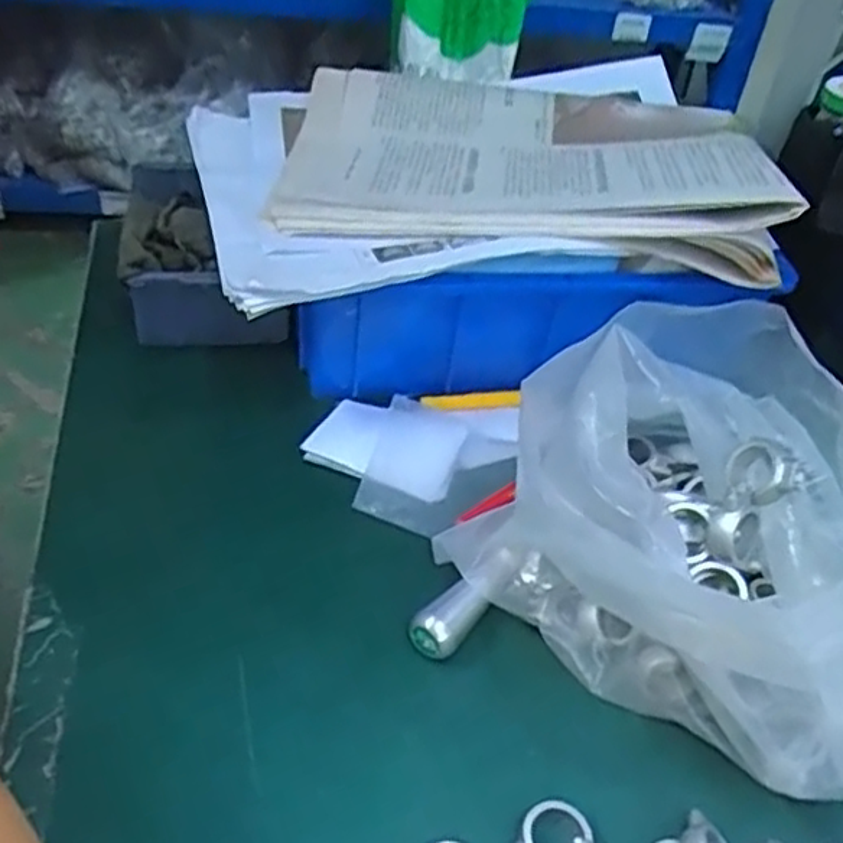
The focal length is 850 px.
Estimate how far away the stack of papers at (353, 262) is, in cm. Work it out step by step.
Endpoints: (198, 178), (673, 101)
Physical size ~ 28.9 cm
Size in the image = sqrt((673 - 198)**2 + (178 - 101)**2) = 481 px
Distance = focal length * physical size / size in the image = 850 * 28.9 / 481 = 51.1 cm
